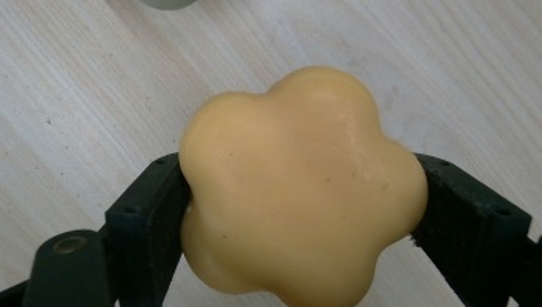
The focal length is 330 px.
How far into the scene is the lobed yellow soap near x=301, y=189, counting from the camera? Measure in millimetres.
about 74 mm
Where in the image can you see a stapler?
I don't see a stapler.
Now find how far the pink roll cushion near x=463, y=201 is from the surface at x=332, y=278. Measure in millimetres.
This photo doesn't show any pink roll cushion.
